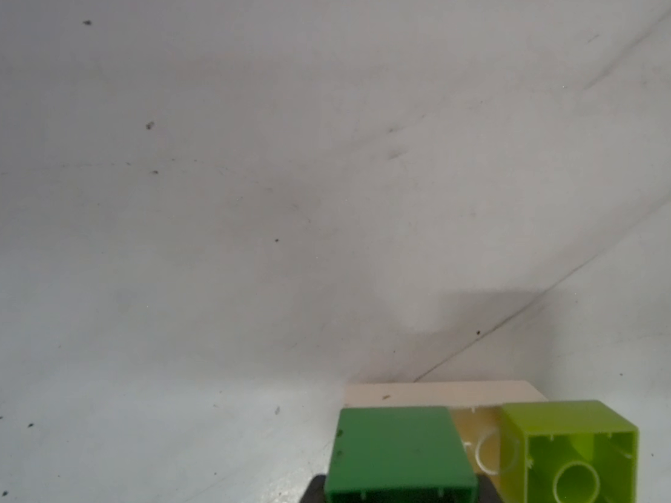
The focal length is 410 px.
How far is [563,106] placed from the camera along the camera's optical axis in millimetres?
128

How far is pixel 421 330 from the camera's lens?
0.443 ft

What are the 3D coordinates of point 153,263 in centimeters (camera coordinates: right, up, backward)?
(-5.7, -0.4, -14.3)

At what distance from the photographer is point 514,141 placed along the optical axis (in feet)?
0.425

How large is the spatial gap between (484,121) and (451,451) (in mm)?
96

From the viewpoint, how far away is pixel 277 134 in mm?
138

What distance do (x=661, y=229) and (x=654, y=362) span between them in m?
0.045

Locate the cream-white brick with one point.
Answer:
[432, 394]

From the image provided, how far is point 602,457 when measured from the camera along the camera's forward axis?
0.318 feet

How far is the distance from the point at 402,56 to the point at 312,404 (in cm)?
11.2

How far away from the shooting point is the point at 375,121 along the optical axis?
0.134m

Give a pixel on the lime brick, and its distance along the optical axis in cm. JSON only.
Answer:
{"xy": [576, 476], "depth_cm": 9.6}

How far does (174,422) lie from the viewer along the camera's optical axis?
0.145m

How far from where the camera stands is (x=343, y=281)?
0.450 ft

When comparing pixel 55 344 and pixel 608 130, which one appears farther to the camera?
pixel 55 344

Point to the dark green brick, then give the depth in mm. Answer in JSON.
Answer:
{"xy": [394, 451], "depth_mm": 94}

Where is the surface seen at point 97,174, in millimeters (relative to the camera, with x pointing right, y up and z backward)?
(-73, 22, -144)

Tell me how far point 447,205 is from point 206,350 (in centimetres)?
9.2
